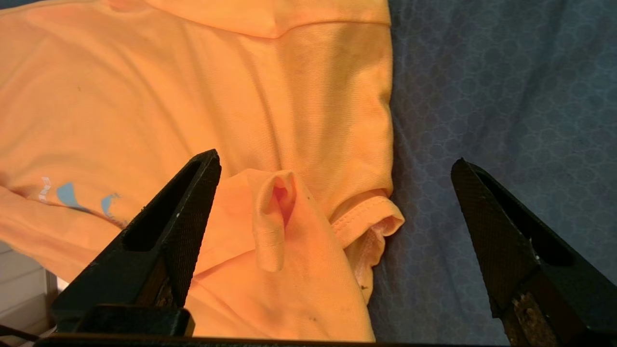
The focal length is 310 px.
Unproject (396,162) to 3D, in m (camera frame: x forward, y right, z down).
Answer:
(0.174, 0.048, -0.006)

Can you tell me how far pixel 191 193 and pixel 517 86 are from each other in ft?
0.512

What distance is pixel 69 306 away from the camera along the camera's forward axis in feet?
0.197

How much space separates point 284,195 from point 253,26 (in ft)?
0.329

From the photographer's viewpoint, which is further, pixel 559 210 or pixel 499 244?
pixel 559 210

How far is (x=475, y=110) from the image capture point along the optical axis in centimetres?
15.8

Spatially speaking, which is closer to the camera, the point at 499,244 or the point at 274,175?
the point at 499,244

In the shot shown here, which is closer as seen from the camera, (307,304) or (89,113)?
(307,304)

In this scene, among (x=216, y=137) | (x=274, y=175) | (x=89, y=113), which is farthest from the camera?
(x=89, y=113)

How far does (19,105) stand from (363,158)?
37.0cm

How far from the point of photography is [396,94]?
0.173m

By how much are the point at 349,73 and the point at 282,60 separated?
40 millimetres

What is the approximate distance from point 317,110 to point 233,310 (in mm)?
138

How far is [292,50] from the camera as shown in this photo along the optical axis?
165mm

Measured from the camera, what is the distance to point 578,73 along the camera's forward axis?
142 mm

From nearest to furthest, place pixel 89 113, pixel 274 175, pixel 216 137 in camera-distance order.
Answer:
pixel 274 175 → pixel 216 137 → pixel 89 113

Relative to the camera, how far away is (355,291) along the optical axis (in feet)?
0.531

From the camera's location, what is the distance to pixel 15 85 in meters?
0.315

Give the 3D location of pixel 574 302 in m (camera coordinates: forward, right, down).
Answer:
(0.069, 0.059, 0.029)

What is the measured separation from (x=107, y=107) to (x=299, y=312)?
223mm

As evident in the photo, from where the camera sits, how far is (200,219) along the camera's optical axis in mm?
102

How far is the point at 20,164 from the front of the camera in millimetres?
318

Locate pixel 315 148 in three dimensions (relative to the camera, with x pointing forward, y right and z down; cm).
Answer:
(16.5, 0.2, -1.3)
